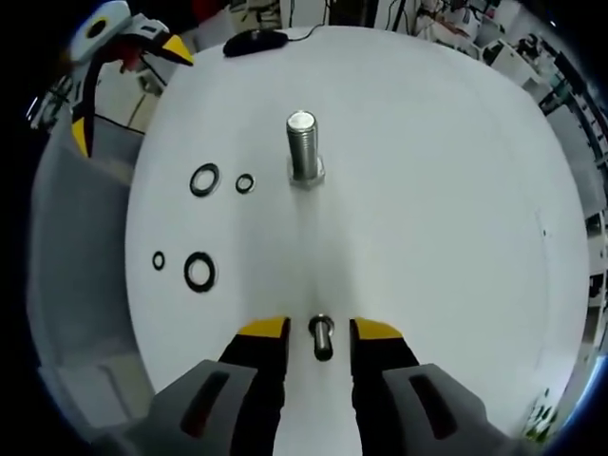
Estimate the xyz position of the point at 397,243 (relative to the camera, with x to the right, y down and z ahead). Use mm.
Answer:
(71, 9, 155)

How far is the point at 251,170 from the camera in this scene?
0.171 m

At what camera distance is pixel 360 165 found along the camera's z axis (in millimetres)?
169

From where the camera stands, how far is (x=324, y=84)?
0.639ft

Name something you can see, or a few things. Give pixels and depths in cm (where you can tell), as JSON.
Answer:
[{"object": "large bolt", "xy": [302, 146], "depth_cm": 11.7}, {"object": "small bolt", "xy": [322, 334]}]

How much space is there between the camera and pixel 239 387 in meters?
0.048

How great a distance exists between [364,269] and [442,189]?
11.3 cm

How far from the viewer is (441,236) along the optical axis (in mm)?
155

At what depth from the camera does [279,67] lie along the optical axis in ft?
0.674

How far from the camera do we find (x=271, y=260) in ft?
0.506

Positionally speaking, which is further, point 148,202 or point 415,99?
point 415,99

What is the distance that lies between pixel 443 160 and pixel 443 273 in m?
0.118

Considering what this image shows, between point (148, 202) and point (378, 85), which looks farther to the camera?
point (378, 85)

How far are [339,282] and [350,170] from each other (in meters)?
0.095

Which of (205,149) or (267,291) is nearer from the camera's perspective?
(267,291)

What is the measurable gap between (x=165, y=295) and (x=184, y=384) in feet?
0.467

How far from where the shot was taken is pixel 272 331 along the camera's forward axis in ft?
0.283

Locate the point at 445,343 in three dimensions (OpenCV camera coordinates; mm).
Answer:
(124, 102, 134)
